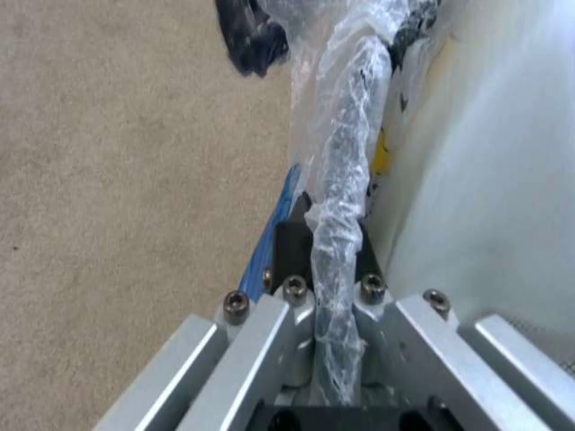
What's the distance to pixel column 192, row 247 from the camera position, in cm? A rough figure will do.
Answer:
The depth is 45 centimetres.
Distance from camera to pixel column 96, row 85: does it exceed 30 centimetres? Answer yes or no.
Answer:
yes
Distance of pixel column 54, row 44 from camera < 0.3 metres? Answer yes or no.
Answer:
no
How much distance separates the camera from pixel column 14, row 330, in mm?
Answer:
Roughly 361 millimetres from the viewpoint.
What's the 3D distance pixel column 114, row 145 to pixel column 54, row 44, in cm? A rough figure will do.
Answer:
Looks like 20 centimetres.
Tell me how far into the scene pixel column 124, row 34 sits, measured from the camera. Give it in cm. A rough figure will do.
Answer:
Estimated at 55 centimetres.
